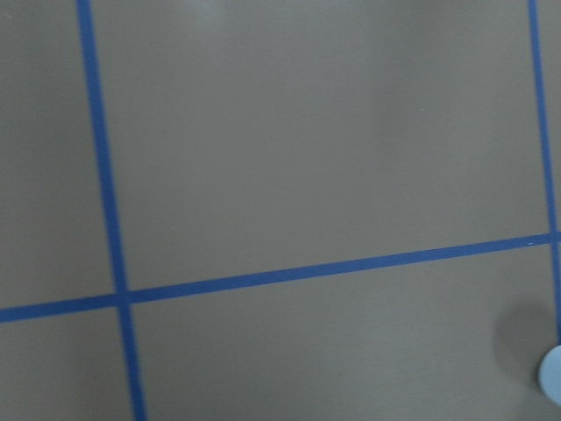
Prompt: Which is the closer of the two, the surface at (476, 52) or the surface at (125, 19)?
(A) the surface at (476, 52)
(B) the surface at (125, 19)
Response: B

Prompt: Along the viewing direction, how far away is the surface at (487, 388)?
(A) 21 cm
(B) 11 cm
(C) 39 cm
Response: C

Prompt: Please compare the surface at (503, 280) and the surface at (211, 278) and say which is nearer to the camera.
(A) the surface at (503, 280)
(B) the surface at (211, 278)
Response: B

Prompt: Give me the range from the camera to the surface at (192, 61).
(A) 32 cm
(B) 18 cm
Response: A

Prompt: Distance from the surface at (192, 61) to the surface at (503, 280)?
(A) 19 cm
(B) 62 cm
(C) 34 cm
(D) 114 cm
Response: C

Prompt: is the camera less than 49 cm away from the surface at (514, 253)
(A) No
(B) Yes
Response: B

